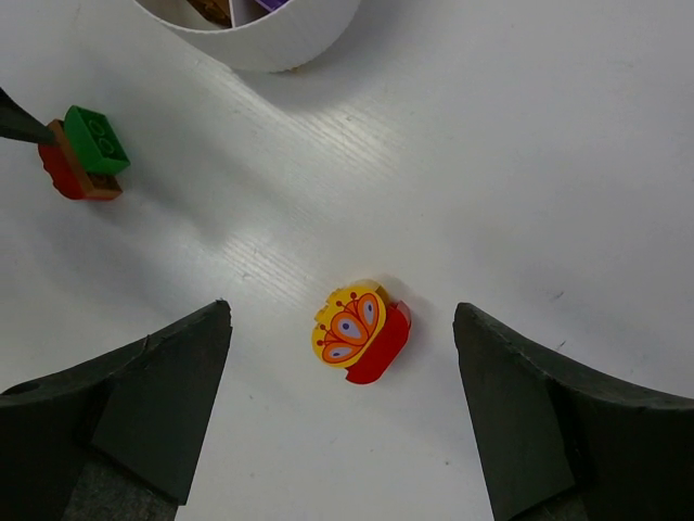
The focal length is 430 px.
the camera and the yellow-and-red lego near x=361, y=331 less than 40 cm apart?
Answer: yes
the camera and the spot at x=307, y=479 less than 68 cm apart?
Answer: yes
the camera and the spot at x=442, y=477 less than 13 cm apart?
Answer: no
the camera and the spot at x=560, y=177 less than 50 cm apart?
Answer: yes
